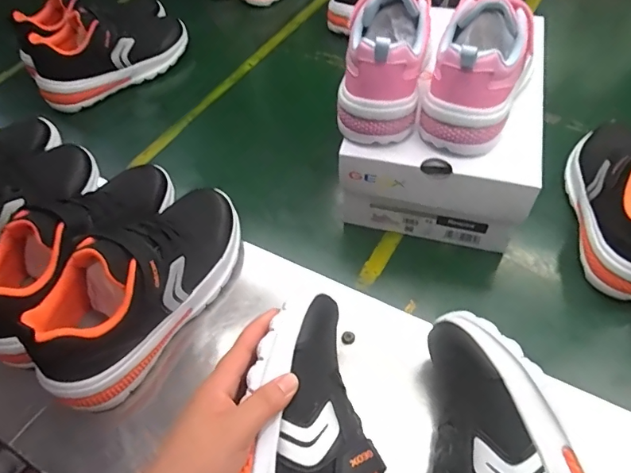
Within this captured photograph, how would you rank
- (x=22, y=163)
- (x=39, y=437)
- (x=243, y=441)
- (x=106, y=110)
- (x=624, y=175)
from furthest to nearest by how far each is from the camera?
(x=106, y=110) > (x=22, y=163) > (x=624, y=175) > (x=39, y=437) > (x=243, y=441)

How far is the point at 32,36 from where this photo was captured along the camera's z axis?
617 millimetres

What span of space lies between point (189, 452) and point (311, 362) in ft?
0.32

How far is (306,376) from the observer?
0.32 meters

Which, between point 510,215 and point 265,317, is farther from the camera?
point 510,215

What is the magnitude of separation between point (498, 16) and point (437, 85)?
0.261ft

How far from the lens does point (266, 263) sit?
0.50 meters

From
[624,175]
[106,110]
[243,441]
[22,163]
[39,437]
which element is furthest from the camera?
[106,110]

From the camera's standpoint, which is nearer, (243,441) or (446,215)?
(243,441)

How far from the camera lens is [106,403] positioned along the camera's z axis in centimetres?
38.4

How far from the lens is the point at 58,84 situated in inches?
25.62

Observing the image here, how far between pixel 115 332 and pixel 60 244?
97 millimetres

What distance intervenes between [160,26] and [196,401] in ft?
2.15

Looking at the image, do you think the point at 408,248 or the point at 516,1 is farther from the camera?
the point at 408,248

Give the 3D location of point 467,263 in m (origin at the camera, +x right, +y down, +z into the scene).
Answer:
(0.171, 0.031, 0.520)

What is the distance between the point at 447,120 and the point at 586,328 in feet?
0.98

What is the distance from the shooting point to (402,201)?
0.48 m

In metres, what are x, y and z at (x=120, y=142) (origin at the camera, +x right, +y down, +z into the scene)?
(-0.329, -0.159, 0.778)

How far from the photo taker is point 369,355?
44.1 cm

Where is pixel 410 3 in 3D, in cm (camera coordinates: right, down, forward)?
(8.7, -21.5, 42.5)

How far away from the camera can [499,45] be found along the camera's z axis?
1.370 feet

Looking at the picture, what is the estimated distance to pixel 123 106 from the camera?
728 mm

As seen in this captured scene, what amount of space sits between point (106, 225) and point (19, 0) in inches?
34.23
